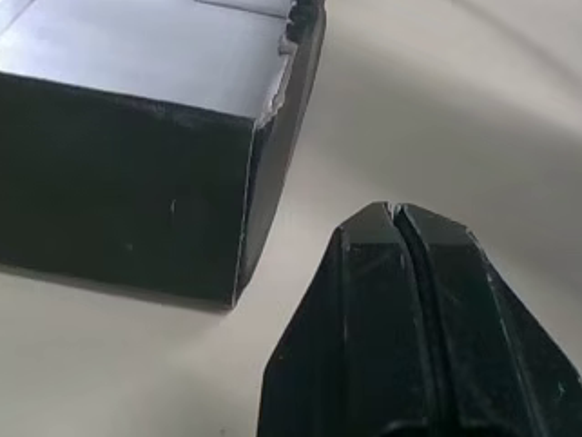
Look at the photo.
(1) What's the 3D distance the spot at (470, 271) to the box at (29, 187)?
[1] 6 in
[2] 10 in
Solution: 1
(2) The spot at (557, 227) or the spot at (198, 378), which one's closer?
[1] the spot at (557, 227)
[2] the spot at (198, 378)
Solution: 2
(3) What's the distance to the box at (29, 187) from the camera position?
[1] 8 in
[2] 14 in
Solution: 1
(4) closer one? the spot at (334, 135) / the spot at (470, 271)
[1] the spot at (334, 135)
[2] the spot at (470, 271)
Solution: 2
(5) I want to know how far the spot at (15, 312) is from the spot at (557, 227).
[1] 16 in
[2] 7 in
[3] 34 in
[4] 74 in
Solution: 2
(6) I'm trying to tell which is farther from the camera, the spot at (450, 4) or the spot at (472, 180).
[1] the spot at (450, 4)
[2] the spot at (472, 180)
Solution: 1
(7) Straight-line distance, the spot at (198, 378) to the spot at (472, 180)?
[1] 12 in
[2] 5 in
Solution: 2
